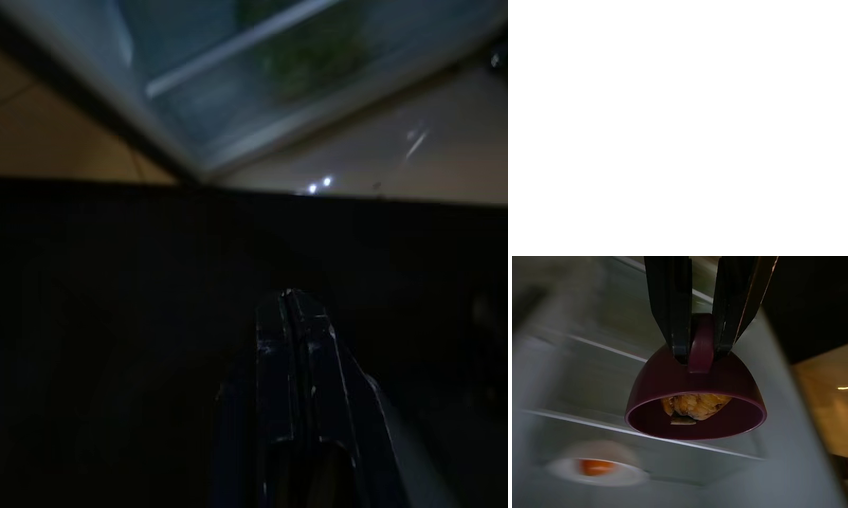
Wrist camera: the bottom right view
For my depth test, please say which of the spot at pixel (702, 315) and the spot at pixel (652, 270) is the farther object. -> The spot at pixel (702, 315) lies farther out.
Would the spot at pixel (693, 350) be farther from the viewpoint than the spot at pixel (817, 431)? -> no
What's the depth to the spot at pixel (696, 382)? No need to be exact. -> The depth is 91 millimetres.
Find the distance between the spot at pixel (688, 321) and the camera. No need to be exact. -> It's about 71 millimetres away.
What's the camera depth reading for the spot at pixel (699, 353)? No need to be exact. -> Looks like 84 millimetres.
